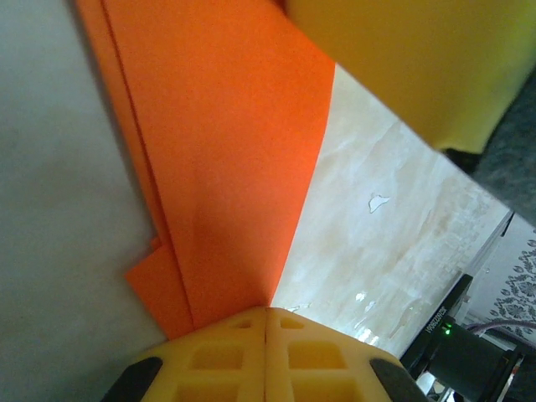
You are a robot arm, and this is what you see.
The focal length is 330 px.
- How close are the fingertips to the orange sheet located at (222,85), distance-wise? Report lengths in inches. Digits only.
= 2.6
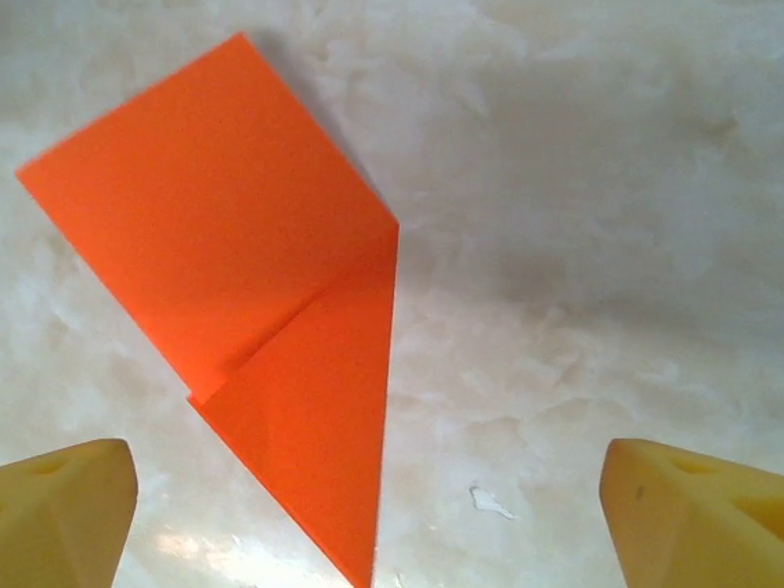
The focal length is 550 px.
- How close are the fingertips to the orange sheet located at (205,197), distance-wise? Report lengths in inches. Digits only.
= 5.3
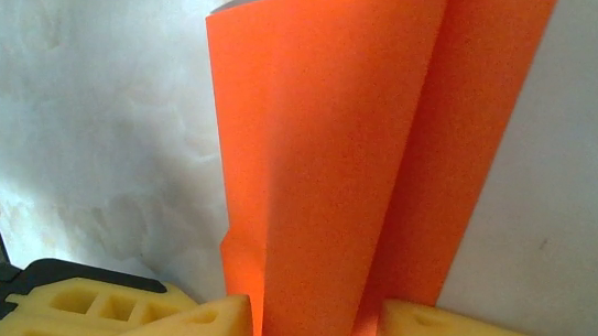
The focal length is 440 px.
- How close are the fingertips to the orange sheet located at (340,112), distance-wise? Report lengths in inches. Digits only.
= 2.0
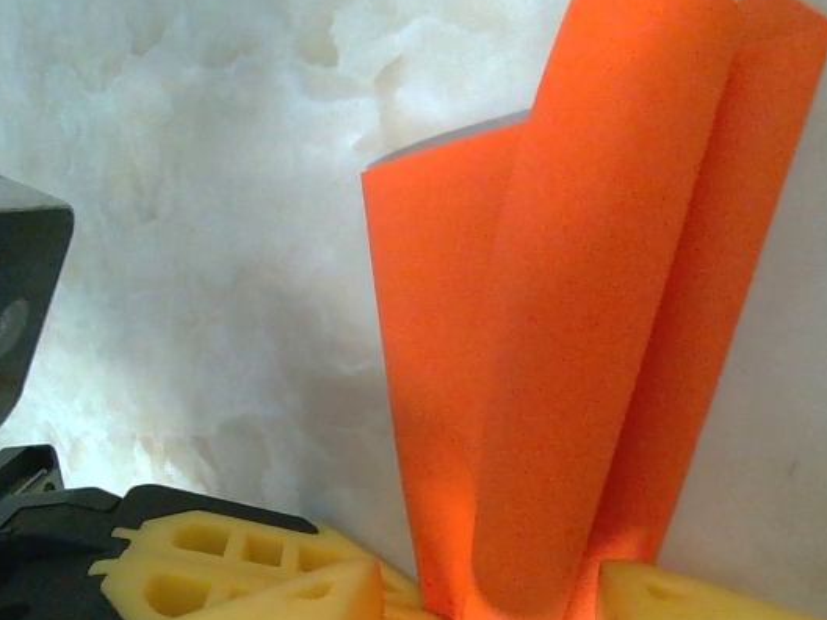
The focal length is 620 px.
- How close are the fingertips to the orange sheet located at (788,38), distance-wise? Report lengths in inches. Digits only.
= 3.3
